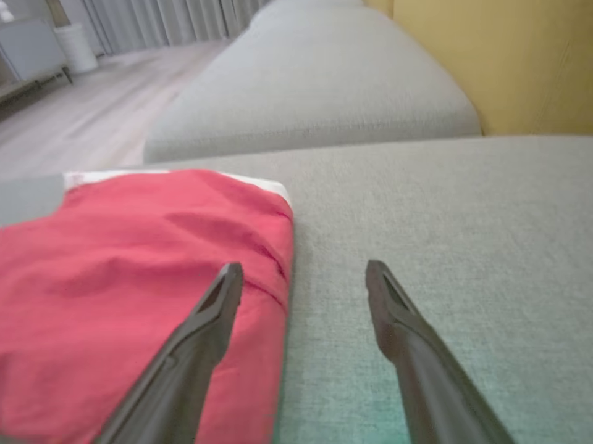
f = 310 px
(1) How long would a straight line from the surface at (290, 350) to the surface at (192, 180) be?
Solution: 0.106m.
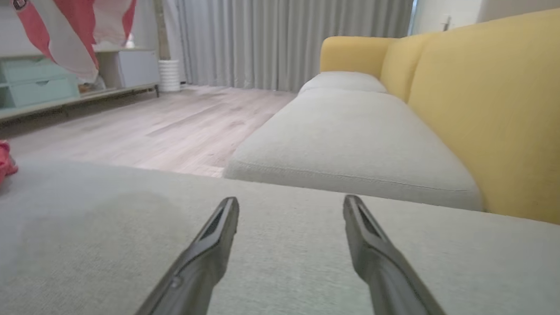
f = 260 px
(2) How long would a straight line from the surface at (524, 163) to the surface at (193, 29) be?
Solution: 3.996m.
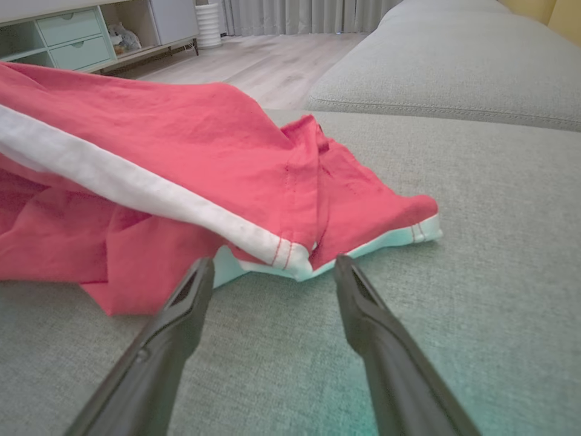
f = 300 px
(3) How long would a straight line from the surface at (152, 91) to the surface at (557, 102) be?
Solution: 0.525m.
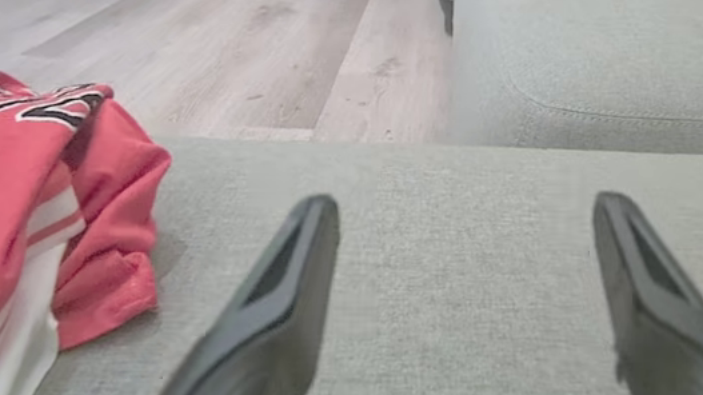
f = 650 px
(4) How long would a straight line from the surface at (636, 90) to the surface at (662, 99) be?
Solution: 0.024m.
